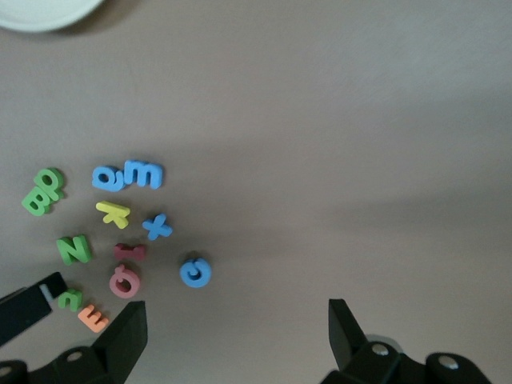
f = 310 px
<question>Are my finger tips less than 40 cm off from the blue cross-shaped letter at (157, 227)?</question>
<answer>Yes.</answer>
